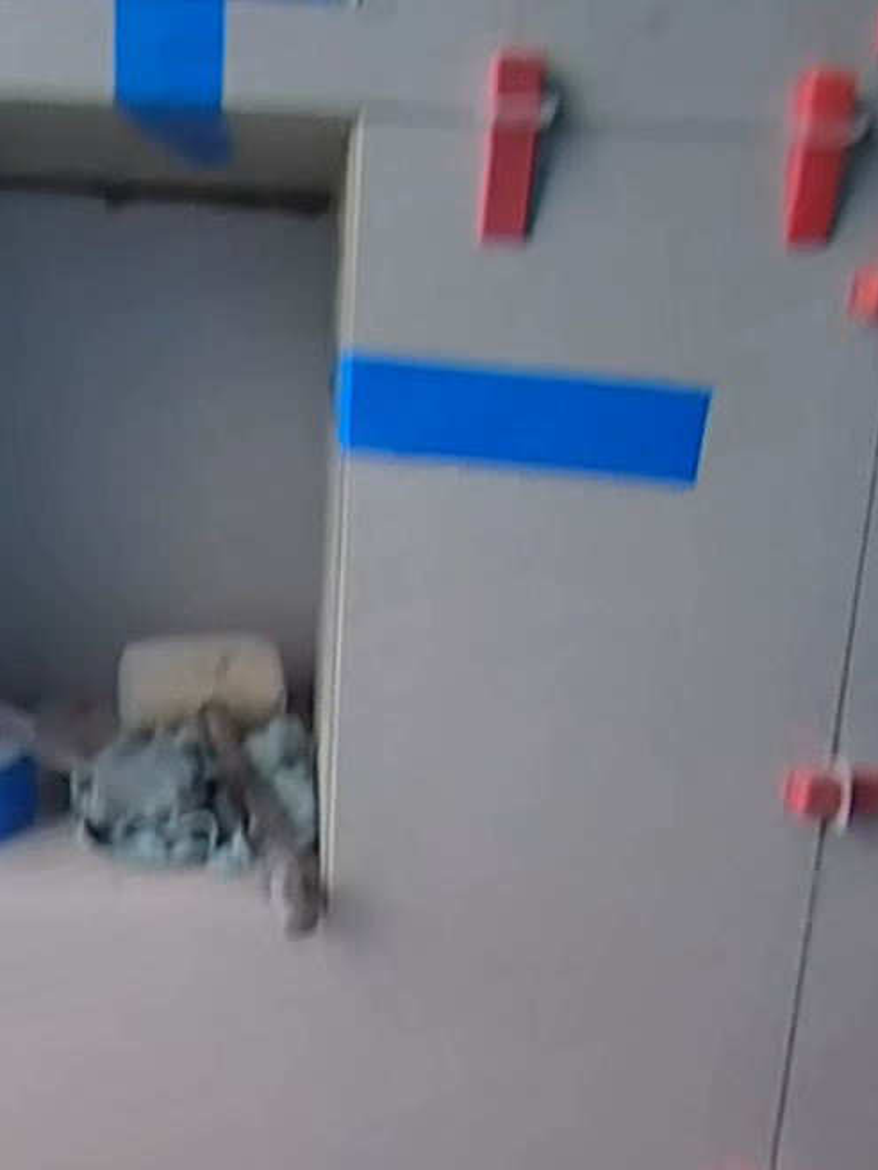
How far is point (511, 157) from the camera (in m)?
0.452
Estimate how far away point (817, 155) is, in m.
0.457
